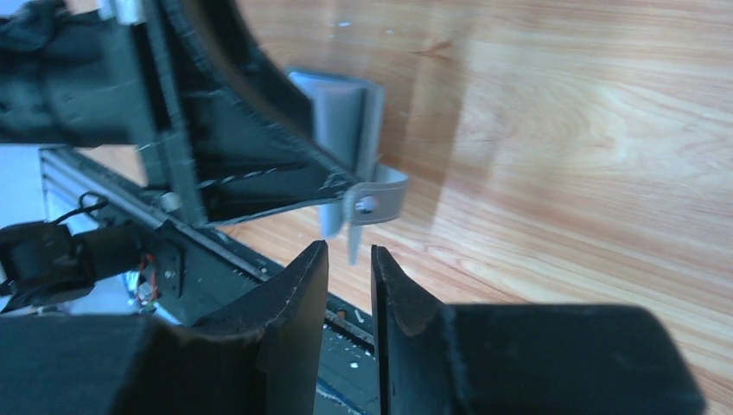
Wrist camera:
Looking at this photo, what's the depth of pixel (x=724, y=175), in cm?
17.1
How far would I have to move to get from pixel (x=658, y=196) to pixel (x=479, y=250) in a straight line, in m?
0.098
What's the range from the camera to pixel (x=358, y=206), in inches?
7.4
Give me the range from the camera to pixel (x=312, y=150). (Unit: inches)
7.0
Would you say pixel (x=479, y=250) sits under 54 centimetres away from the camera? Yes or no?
yes
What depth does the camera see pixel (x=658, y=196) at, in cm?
18.6
